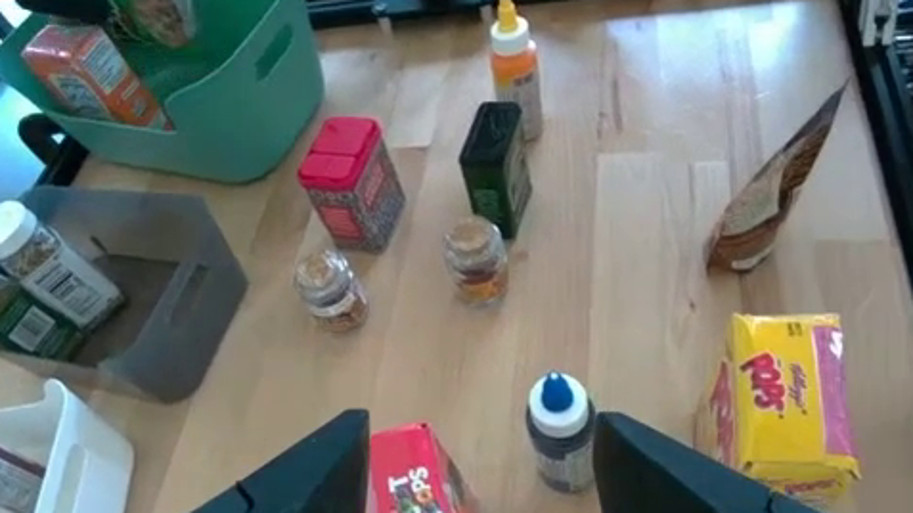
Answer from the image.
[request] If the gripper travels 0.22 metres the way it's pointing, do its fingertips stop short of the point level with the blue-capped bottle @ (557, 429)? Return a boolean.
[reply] False
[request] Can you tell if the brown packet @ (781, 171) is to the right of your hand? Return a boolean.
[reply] True
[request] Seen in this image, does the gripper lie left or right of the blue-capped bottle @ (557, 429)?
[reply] Left
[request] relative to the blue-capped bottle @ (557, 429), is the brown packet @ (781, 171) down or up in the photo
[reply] Up
